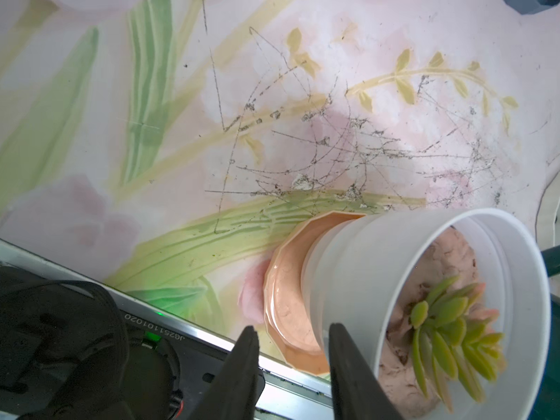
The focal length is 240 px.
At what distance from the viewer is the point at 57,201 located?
161 millimetres

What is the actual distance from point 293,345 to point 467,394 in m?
0.13

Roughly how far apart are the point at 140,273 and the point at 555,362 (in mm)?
355

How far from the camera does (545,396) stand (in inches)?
7.75

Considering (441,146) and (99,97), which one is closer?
(99,97)

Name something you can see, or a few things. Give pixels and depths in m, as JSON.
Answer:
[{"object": "aluminium rail", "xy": [195, 333], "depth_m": 0.192}]

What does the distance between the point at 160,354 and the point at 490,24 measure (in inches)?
17.51

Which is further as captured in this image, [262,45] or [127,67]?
[262,45]

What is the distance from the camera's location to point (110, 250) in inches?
6.76

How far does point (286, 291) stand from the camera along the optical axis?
0.692ft

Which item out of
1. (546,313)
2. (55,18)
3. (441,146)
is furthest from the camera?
(441,146)

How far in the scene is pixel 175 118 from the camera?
0.17 meters

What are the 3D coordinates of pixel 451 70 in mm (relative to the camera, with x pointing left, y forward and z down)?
(-187, 242, -142)

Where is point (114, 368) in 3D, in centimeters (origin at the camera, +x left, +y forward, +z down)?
(11.0, 16.8, 10.0)

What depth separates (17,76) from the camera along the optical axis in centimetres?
15.0

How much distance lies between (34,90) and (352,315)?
22.1 cm

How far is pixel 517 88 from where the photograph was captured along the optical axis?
0.27m

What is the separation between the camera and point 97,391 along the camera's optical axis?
0.495 feet
